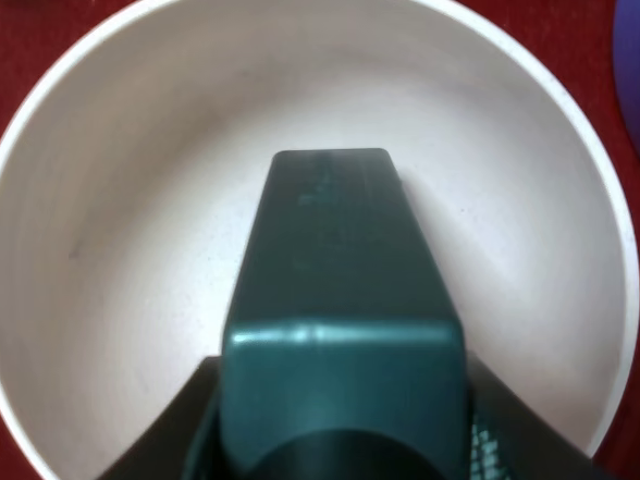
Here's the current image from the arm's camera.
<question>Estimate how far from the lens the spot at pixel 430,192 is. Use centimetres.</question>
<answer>20.6 centimetres</answer>
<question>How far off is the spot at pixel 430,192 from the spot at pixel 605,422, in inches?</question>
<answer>3.3 inches</answer>
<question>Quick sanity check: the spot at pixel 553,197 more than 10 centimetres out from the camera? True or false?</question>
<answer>true</answer>
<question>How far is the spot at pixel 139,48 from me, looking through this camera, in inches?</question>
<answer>6.1 inches</answer>
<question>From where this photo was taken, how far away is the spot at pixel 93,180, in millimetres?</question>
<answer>179 millimetres</answer>
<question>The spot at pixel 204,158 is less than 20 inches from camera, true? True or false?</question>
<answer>true</answer>
